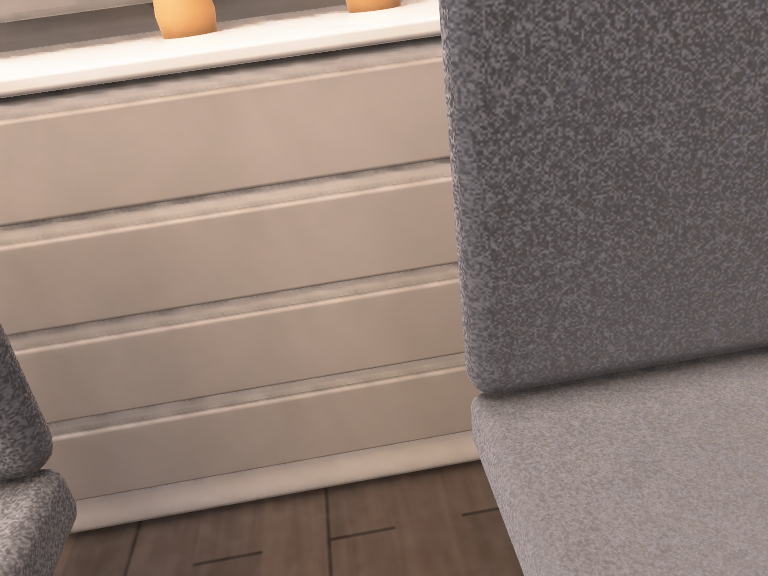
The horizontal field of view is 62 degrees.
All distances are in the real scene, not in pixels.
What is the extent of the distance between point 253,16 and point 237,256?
76.8cm

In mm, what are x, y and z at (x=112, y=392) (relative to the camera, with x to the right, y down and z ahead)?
(-492, 189, 1150)

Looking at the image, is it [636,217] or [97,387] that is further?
[97,387]

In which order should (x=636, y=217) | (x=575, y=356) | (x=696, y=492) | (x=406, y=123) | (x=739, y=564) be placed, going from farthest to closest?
(x=406, y=123) > (x=575, y=356) > (x=636, y=217) > (x=696, y=492) > (x=739, y=564)

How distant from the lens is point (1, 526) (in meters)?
0.627

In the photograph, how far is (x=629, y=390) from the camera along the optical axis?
0.696 m

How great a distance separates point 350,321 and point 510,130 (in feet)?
2.090

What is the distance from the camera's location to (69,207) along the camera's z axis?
994mm

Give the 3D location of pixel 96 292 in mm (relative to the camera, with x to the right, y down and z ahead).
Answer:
(-481, 8, 1062)

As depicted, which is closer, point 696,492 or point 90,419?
point 696,492

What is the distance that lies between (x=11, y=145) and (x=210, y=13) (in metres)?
0.430

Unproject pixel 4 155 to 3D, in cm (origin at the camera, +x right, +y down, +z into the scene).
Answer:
(-56.7, -19.8, 94.9)

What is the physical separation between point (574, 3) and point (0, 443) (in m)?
0.685

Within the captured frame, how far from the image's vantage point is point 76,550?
1272 millimetres

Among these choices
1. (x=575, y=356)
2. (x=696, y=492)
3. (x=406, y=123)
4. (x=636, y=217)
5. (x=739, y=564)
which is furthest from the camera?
(x=406, y=123)

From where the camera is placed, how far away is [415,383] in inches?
48.15

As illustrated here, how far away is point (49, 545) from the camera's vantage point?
65.2 cm

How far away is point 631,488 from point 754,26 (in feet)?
1.380

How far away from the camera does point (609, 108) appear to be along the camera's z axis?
568mm

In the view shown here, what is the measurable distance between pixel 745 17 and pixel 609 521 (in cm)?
44.9

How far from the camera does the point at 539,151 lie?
22.76 inches

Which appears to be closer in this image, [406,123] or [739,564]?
[739,564]

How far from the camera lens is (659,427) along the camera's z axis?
0.639 m
